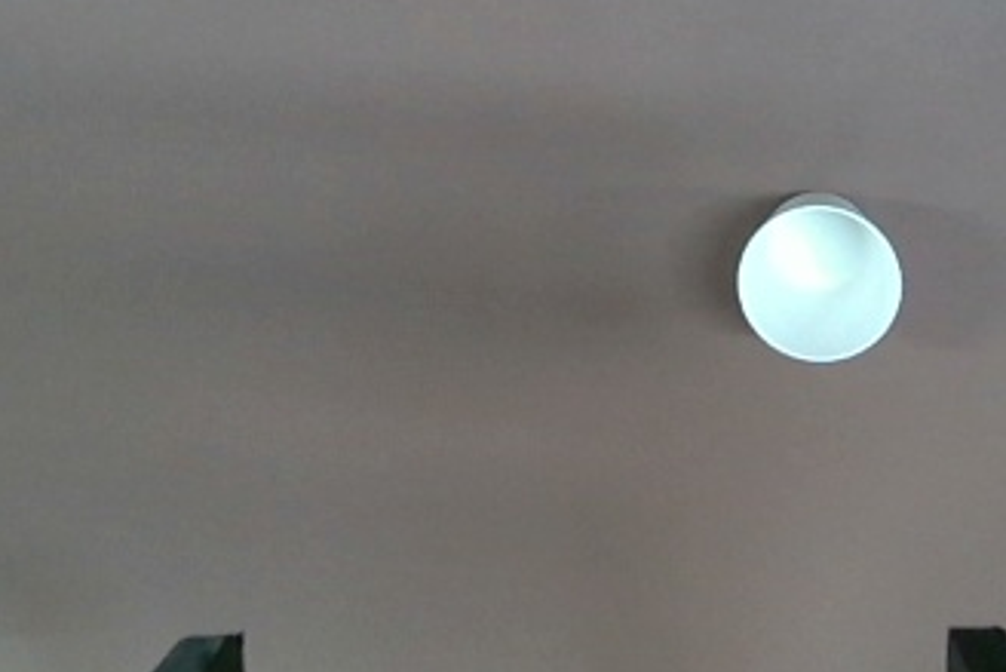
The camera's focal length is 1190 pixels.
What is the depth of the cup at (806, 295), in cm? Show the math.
True span ≈ 7.6 cm
Edges: (765, 337), (873, 229)
Span in the image = sqrt((873 - 765)^2 + (337 - 229)^2) = 153 px
Distance = focal length * true span / span in the image = 1190 * 7.6 / 153 = 59.1 cm
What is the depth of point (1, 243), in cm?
68.3
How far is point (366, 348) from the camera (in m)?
0.67
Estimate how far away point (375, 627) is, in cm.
71.4
